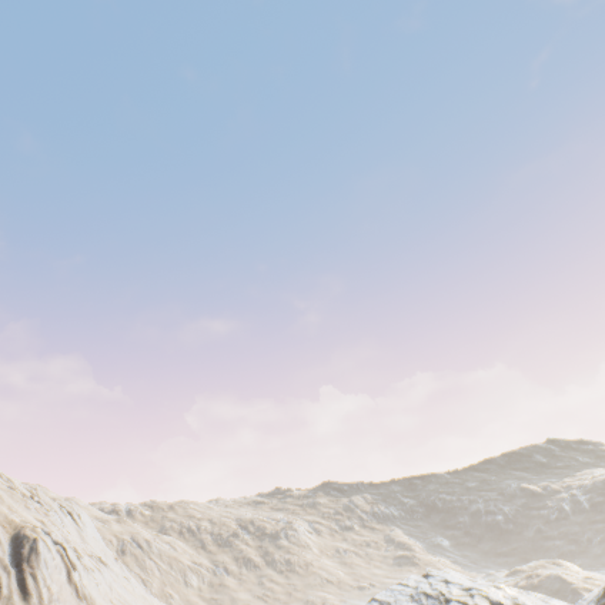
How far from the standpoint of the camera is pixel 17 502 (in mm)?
45517

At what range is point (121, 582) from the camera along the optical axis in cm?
4904

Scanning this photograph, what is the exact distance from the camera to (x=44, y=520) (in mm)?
45655

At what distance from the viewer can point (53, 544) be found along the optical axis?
39.1 metres

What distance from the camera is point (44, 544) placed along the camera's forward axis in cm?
3821

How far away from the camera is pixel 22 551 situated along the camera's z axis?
36478mm

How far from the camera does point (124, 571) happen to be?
70.9 m

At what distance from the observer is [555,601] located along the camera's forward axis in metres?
33.0

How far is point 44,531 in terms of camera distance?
41.2 metres
